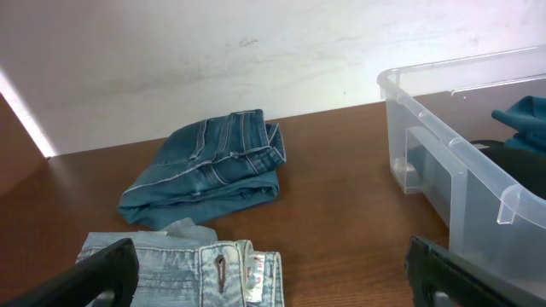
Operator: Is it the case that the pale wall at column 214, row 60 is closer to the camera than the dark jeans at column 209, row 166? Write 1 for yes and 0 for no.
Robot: 0
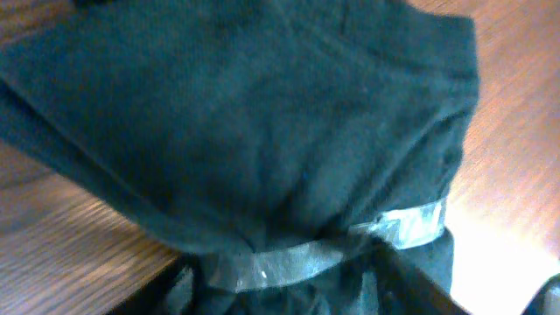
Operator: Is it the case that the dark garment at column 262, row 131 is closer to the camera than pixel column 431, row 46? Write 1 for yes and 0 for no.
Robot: 1
